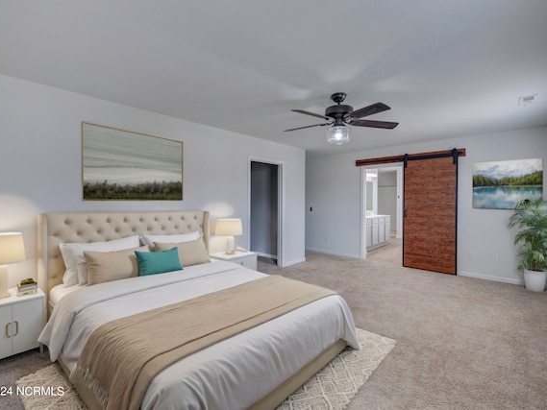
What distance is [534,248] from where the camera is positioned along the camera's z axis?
150 inches

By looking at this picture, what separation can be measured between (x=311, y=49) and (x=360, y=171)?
4.31m

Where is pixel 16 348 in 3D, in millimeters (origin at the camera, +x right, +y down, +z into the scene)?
(-2099, 1175, 2368)

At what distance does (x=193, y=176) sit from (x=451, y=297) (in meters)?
3.97

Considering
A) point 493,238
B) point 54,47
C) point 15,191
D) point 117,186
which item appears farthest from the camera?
point 493,238

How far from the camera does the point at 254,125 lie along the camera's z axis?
4063 millimetres

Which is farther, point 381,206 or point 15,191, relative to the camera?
point 381,206

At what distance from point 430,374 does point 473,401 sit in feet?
1.02

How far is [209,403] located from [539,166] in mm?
5264

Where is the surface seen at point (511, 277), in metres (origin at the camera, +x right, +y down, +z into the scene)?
(3.79, 1.14, 4.22)

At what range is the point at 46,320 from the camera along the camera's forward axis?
2.55 m

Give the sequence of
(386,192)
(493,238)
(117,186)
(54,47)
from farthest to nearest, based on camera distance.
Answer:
1. (386,192)
2. (493,238)
3. (117,186)
4. (54,47)

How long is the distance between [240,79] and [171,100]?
103cm

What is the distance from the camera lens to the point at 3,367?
89.6 inches

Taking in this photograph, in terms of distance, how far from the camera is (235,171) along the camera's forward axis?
4576 mm

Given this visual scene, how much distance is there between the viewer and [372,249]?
7292mm

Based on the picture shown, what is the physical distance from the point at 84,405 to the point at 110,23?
2.46 m

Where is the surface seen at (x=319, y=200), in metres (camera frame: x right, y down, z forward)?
(1.16, -0.12, 6.81)

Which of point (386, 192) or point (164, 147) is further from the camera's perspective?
point (386, 192)

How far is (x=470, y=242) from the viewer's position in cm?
460

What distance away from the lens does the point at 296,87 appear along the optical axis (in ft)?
8.86

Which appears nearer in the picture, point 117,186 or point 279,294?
point 279,294

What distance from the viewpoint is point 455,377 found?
2.04 meters
